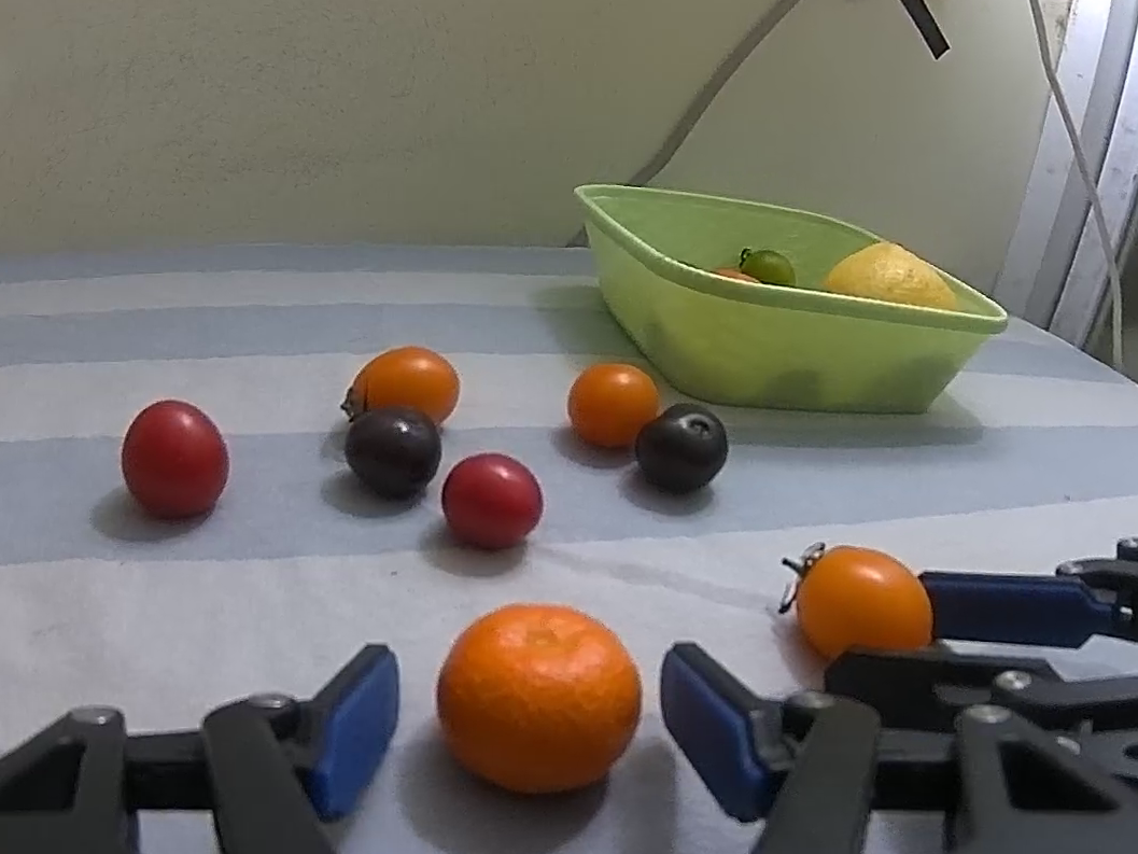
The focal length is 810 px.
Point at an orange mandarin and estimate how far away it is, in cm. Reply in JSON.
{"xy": [538, 698], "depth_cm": 13.2}
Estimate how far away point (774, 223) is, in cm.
43.5
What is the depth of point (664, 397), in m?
0.316
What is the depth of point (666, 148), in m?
0.504
